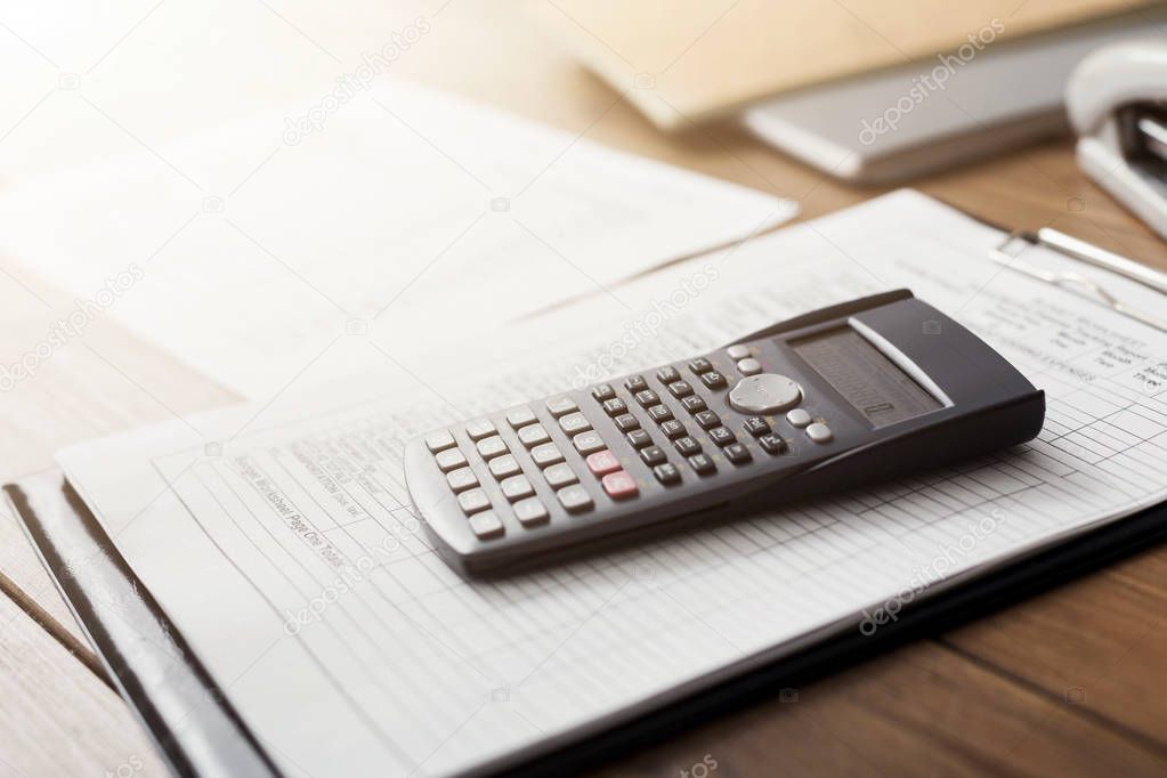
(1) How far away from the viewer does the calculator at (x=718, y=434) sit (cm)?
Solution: 36.1cm.
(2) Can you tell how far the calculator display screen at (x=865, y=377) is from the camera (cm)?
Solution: 37.6cm.
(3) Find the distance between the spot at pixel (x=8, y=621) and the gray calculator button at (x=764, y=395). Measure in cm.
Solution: 16.8cm.
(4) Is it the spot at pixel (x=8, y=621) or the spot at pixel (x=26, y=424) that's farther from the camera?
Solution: The spot at pixel (x=26, y=424).
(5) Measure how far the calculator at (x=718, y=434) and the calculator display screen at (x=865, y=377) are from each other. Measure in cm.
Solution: 4.0cm.
